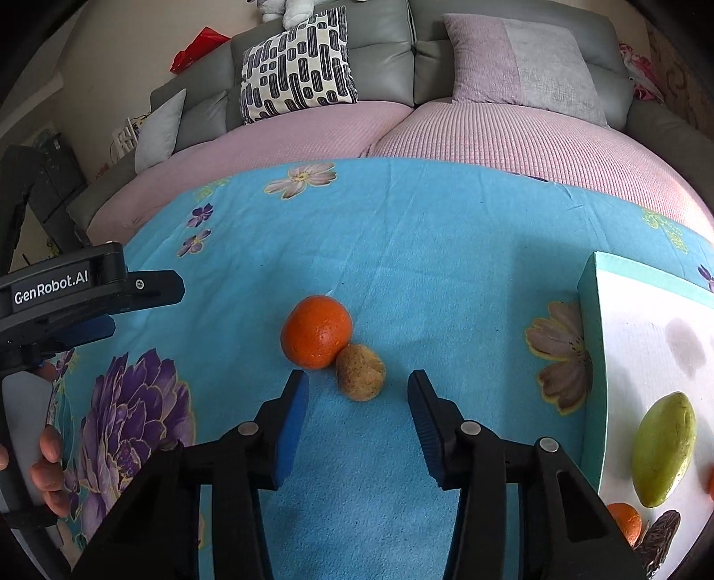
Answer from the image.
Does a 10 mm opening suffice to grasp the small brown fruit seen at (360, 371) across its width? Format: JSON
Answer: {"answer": false}
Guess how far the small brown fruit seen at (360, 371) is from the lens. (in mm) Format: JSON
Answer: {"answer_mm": 118}
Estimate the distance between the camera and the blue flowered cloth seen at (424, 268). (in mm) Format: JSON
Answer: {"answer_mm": 172}
